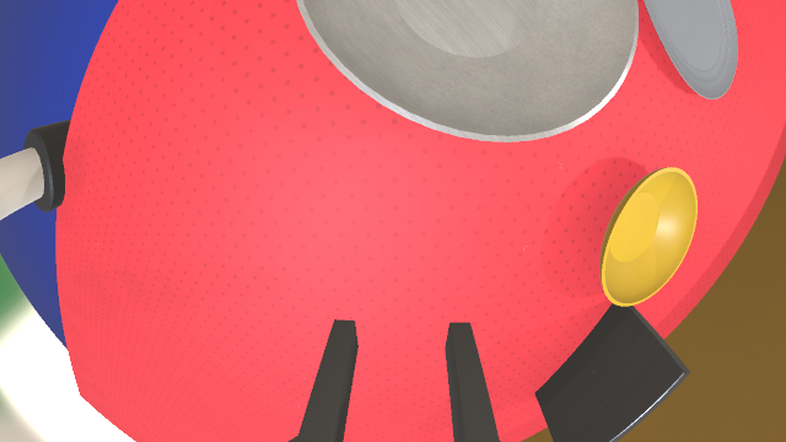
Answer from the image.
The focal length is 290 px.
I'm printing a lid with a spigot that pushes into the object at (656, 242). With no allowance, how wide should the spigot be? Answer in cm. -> 10.5
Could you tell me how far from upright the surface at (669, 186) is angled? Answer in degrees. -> 46
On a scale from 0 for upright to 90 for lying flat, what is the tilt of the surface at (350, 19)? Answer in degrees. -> 47
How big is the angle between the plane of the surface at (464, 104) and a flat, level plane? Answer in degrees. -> 46
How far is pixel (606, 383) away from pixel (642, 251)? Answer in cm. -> 11.5
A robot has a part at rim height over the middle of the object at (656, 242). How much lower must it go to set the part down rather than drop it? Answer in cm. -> 2.5
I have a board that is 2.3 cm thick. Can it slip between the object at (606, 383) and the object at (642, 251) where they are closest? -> no
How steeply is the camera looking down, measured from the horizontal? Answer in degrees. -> 67
